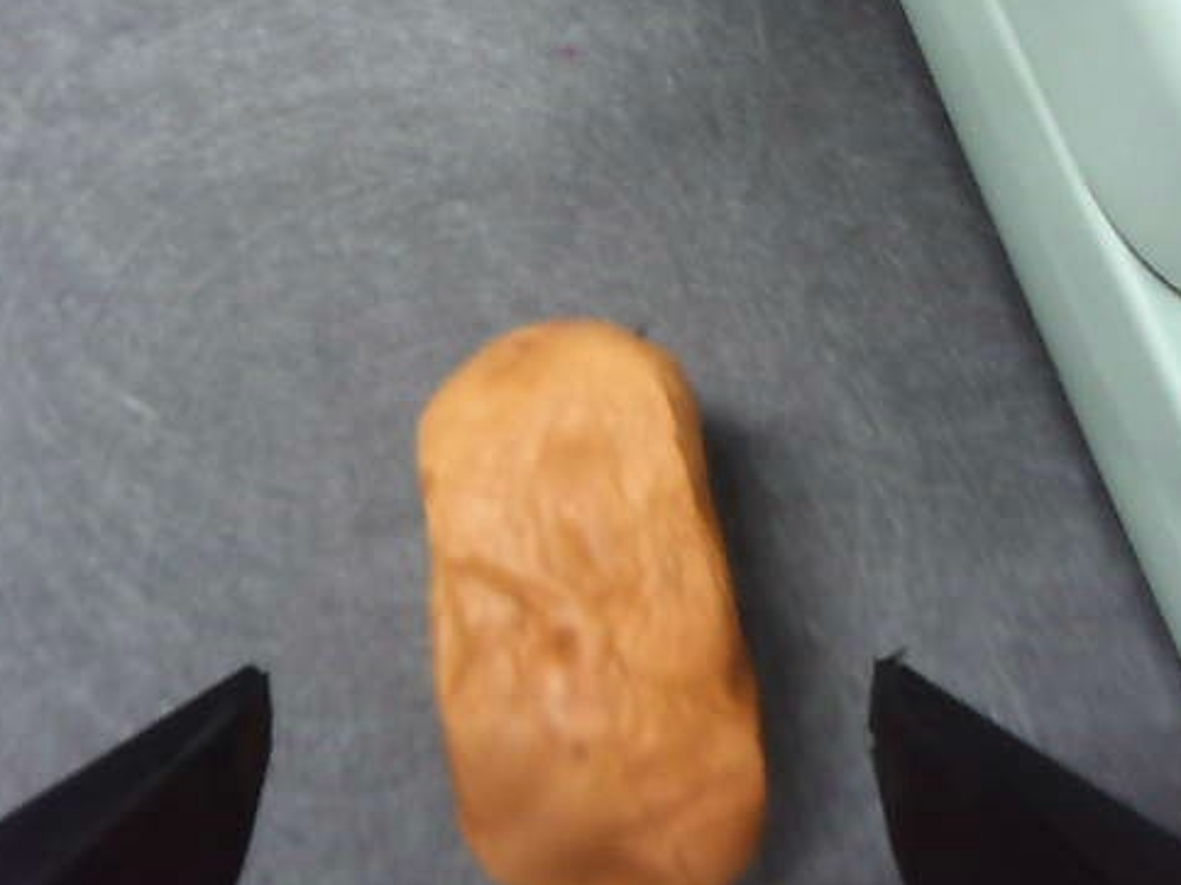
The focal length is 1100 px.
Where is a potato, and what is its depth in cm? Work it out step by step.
Position in the image: (588, 614)
Opposite edges: (434, 649), (732, 594)
Apparent span = sqrt((732 - 434)**2 + (649 - 594)**2) = 303 px
Physical span ~ 4.7 cm
Distance from the camera = focal length * physical span / apparent span = 1100 * 4.7 / 303 = 17.1 cm
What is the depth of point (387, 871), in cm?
19.3
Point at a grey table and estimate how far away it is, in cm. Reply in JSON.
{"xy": [211, 221], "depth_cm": 23.2}
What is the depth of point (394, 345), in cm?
22.3
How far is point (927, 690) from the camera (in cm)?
11.1
